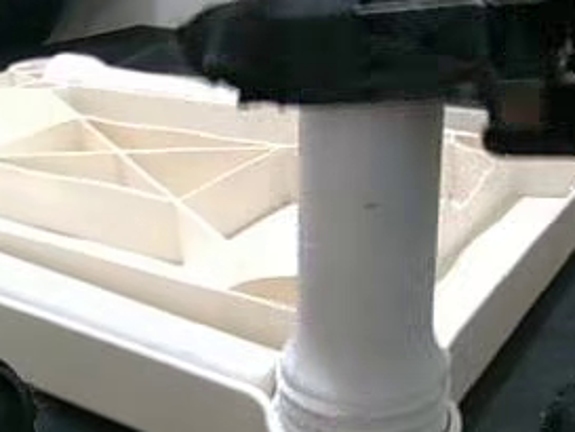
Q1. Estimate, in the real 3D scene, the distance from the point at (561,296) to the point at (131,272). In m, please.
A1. Around 0.192 metres

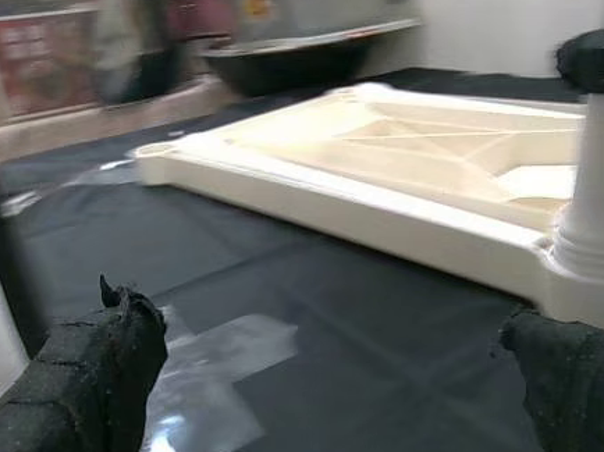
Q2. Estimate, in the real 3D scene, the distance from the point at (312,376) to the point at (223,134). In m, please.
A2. Around 0.410 metres

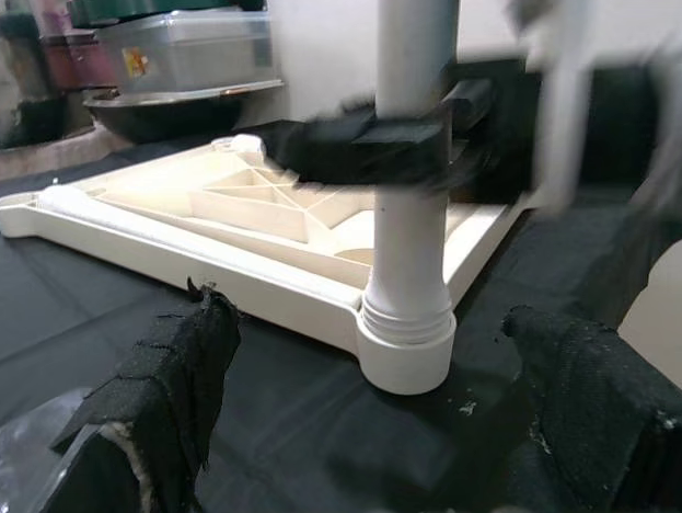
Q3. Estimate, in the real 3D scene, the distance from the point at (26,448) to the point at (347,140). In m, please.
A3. Around 0.232 metres

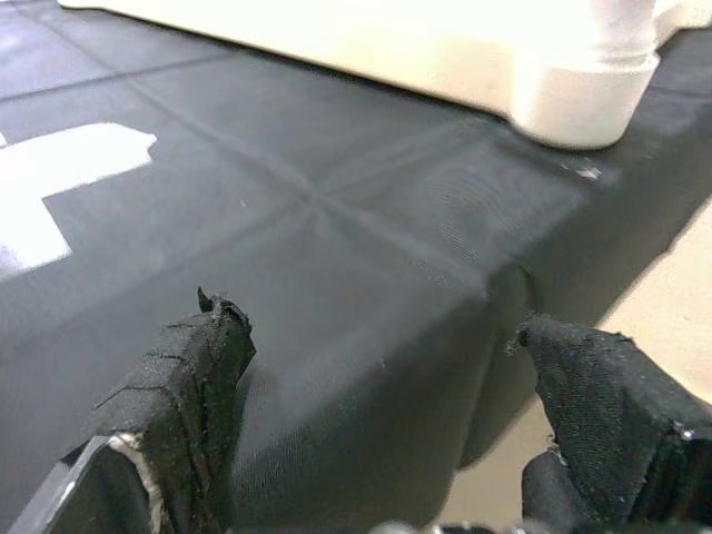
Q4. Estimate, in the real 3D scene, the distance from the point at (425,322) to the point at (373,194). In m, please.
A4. Around 0.066 metres

